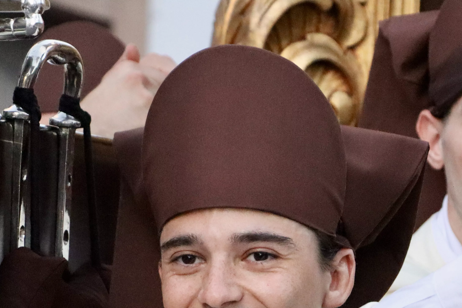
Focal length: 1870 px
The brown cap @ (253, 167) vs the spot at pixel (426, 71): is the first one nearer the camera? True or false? True.
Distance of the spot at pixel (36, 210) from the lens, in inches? Depth: 92.9 inches.
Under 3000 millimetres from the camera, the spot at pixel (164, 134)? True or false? True.
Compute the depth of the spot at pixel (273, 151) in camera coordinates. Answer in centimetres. Roughly 231.2 centimetres from the viewpoint.
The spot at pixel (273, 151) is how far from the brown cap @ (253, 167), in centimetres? Close to 4.0 centimetres.
